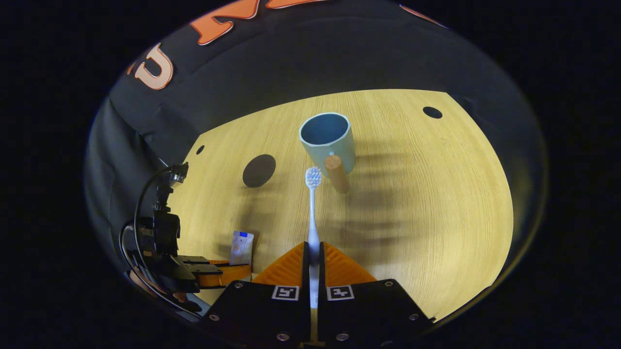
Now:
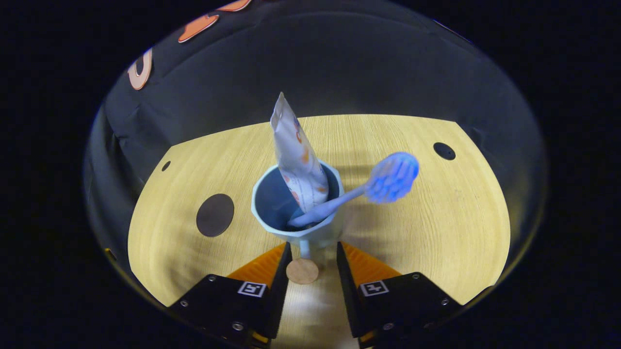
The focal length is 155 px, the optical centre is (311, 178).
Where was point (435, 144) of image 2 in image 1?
[425, 108]
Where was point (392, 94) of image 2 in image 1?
[390, 76]
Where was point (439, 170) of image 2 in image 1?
[428, 125]
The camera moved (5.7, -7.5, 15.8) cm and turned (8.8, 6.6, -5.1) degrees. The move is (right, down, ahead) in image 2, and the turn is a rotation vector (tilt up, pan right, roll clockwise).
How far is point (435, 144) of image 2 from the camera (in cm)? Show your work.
Match in image 1: (425, 108)
Lens distortion: too large to triangulate
Estimated depth ~ 24.4 cm
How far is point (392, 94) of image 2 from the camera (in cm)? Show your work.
Match in image 1: (390, 76)
Lens distortion: too large to triangulate
Estimated depth ~ 25.8 cm
